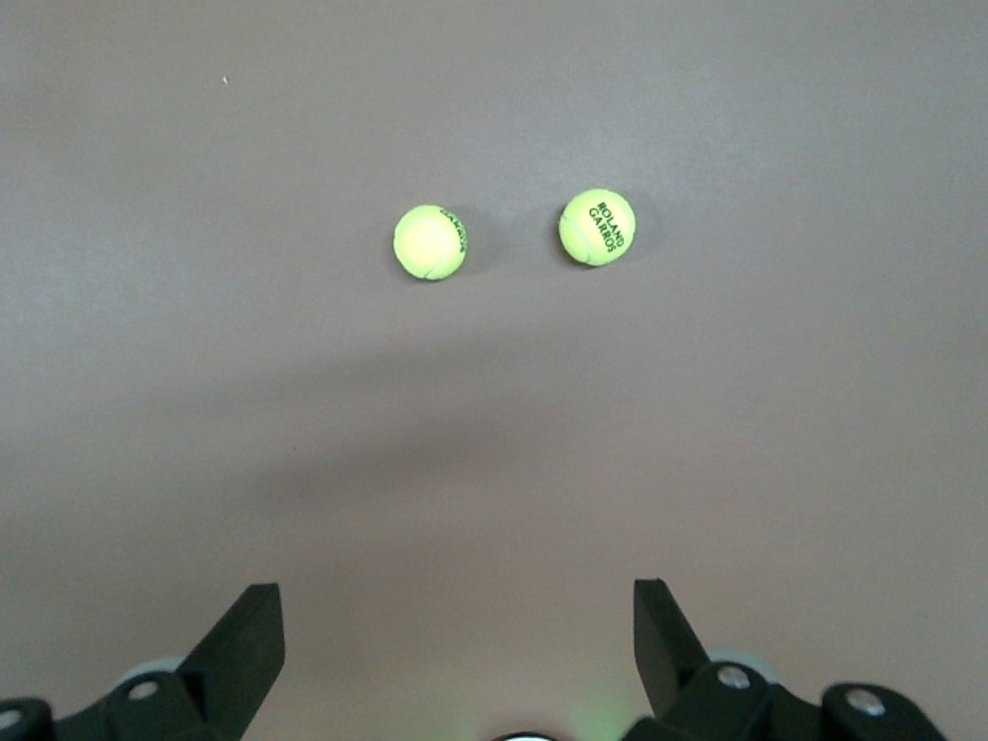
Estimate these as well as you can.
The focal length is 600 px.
| the plain ball at pixel (x=431, y=243) real width | 6.8 centimetres |
| the printed ball at pixel (x=599, y=226) distance from the plain ball at pixel (x=431, y=243) | 15.0 centimetres |
| depth reading for the plain ball at pixel (x=431, y=243) | 53.1 centimetres |
